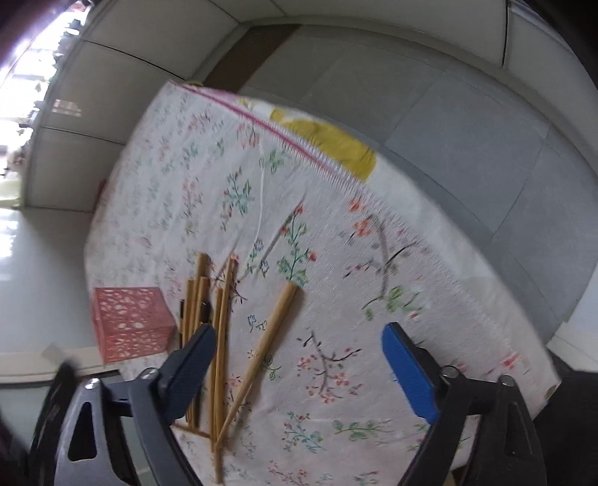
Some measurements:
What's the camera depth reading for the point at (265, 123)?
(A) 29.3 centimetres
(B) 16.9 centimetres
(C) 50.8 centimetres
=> B
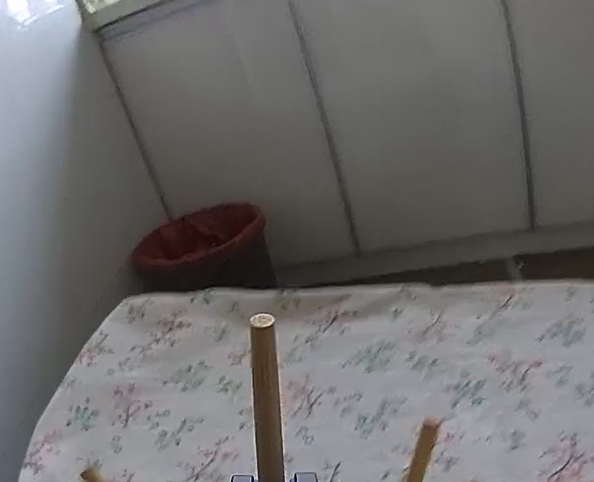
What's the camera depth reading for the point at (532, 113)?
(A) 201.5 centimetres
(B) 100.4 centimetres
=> B
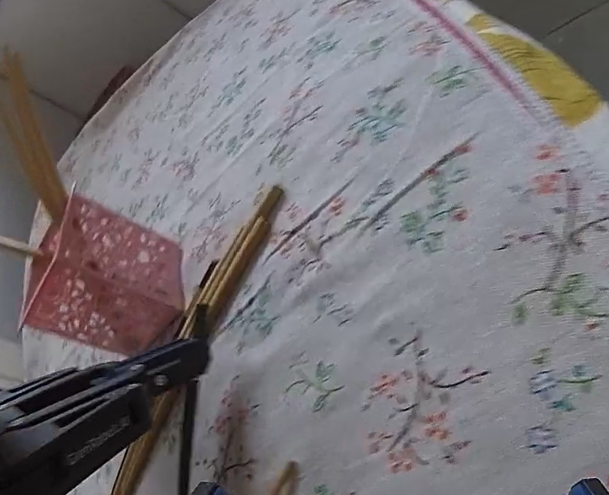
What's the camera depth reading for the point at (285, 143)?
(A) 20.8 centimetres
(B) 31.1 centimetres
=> B
